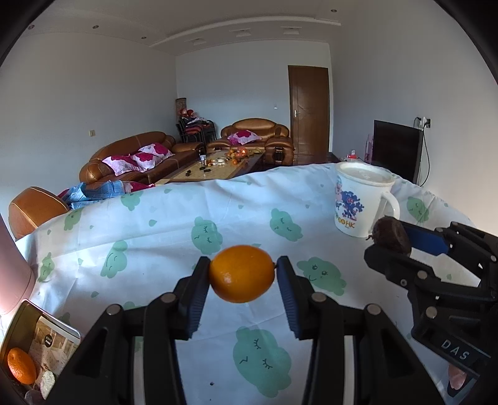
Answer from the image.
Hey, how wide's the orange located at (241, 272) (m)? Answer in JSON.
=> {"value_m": 0.038}
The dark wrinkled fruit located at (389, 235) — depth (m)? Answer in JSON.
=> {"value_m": 0.101}
